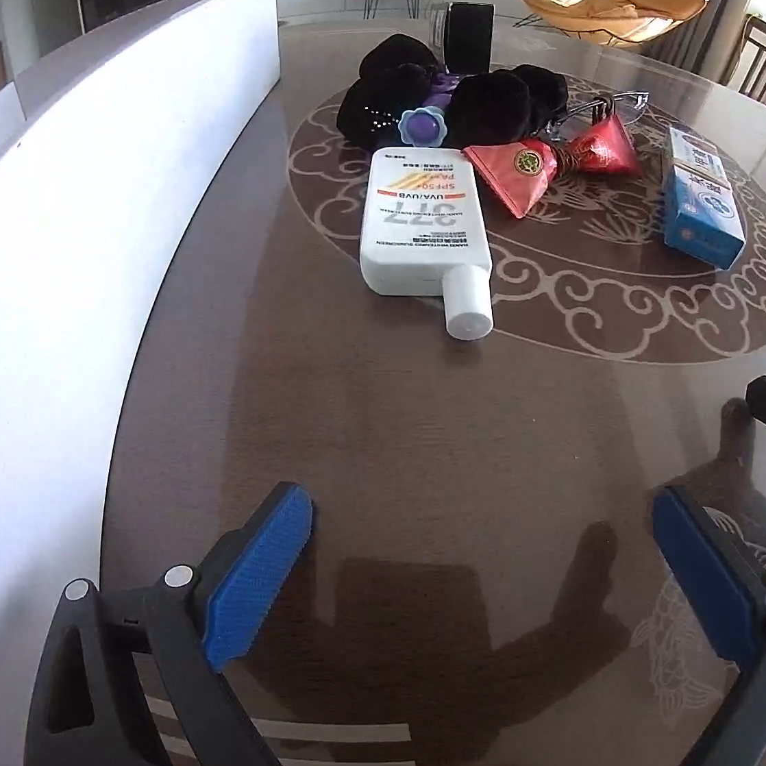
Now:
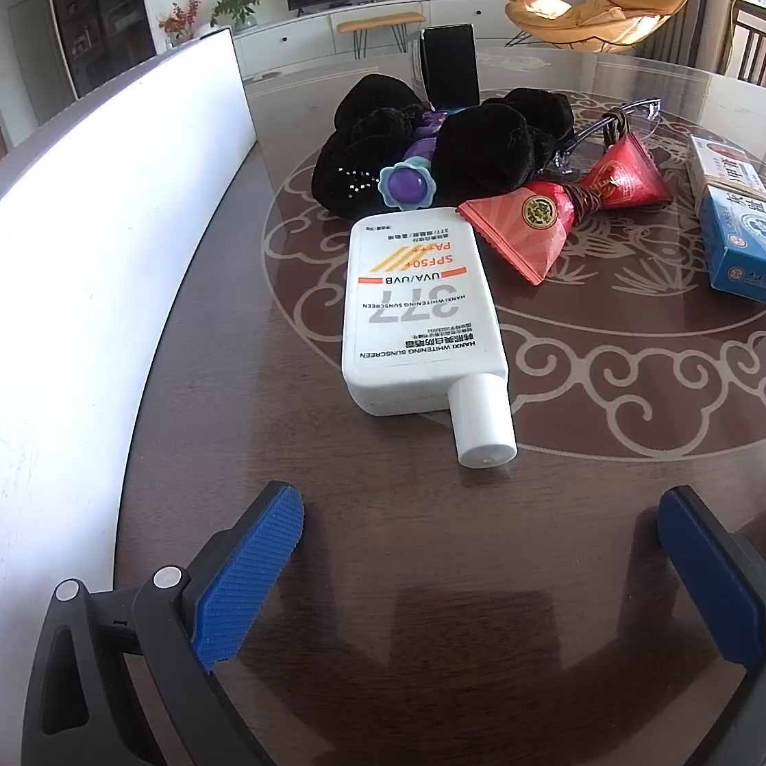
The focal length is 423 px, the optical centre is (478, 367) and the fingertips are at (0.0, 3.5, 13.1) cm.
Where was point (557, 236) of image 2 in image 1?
[540, 183]
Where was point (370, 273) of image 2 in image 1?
[386, 187]
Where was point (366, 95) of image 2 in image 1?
[393, 51]
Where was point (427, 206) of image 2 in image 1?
[436, 146]
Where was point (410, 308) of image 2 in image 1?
[418, 216]
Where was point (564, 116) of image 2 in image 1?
[559, 92]
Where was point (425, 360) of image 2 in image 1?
[427, 251]
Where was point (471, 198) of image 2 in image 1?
[474, 144]
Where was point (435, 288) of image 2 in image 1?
[438, 205]
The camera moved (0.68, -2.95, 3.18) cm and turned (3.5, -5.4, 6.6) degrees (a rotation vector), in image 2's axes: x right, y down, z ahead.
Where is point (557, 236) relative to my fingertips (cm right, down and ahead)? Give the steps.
Same point in image 1: (540, 183)
Lens distortion: too large to triangulate
Depth by eye ≈ 16.0 cm
Right of the camera ≈ 3.1 cm
Down from the camera ≈ -5.2 cm
From the fingertips = (right, down, depth) − fingertips = (3.1, -5.2, 16.0) − (0.0, 3.5, 13.1) = (3.1, -8.7, 2.9) cm
Is that point where the fingertips would close? no
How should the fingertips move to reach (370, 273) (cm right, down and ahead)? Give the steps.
Same point in image 1: (386, 187)
Lens distortion: too large to triangulate
Depth by eye ≈ 14.3 cm
Right of the camera ≈ -3.8 cm
Down from the camera ≈ -3.3 cm
From the fingertips = (right, down, depth) − fingertips = (-3.8, -3.3, 14.3) − (0.0, 3.5, 13.1) = (-3.8, -6.8, 1.2) cm
Is that point where the fingertips would close? no
